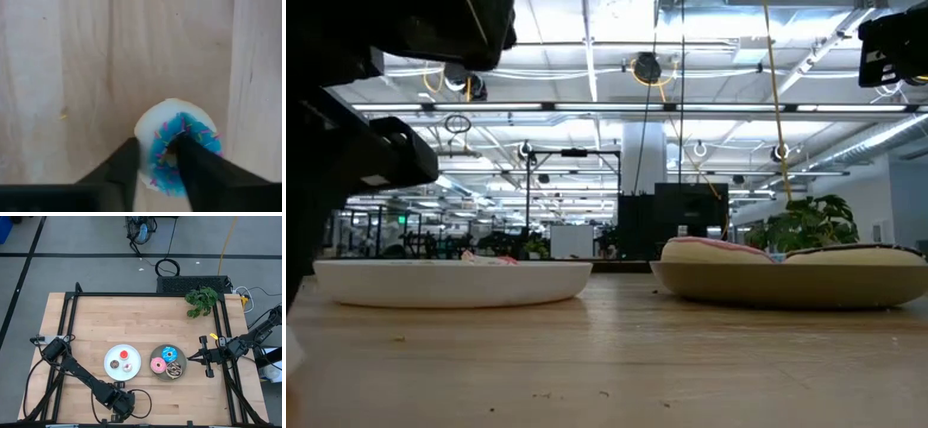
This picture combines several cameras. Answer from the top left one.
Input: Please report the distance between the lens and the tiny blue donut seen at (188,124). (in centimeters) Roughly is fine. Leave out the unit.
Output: 10
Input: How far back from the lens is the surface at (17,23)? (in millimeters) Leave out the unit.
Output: 98
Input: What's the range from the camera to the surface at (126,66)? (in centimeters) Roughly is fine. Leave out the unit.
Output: 11
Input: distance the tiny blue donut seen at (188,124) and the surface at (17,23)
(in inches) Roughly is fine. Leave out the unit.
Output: 4
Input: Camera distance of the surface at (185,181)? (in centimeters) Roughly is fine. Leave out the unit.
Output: 9
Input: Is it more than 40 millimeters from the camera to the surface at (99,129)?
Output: Yes.
